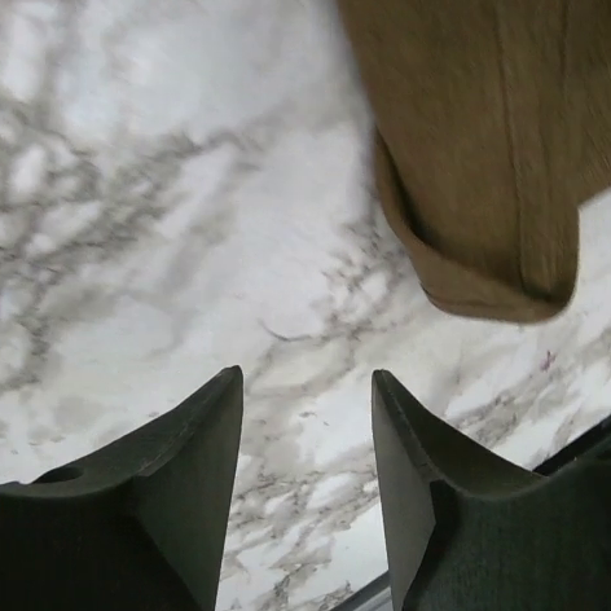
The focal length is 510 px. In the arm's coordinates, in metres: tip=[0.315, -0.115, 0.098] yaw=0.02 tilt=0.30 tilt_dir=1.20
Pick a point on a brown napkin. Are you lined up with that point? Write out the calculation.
Brown napkin: pixel (515, 106)
Where the gripper would land: (290, 249)
Offset right in the picture ≈ 0.080 m
Offset up in the picture ≈ 0.060 m
Picture right, in the arm's axes = (cos(yaw), sin(yaw)) = (cos(0.02), sin(0.02)) = (1.000, 0.020)
Picture up, in the arm's axes = (-sin(yaw), cos(yaw)) = (-0.020, 1.000)
Move = offset right · picture right + offset up · picture up = 0.080 · (1.000, 0.020) + 0.060 · (-0.020, 1.000) = (0.079, 0.062) m
Target = tip + move = (0.315, -0.115) + (0.079, 0.062) = (0.394, -0.053) m
Distance to move = √(0.079² + 0.062²) = 0.100 m
Lined up (within 0.02 m)? 0.100 ≥ 0.02, so no
